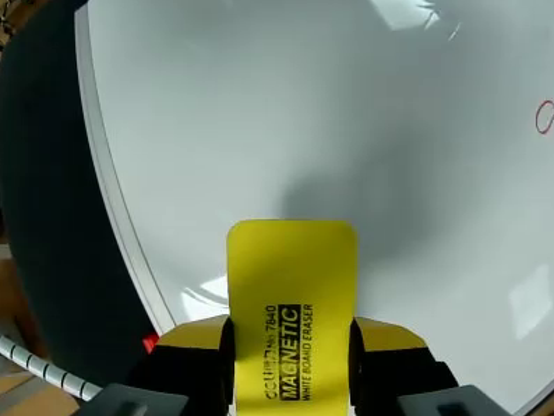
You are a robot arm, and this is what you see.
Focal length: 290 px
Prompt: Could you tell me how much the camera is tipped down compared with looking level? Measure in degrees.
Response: 85

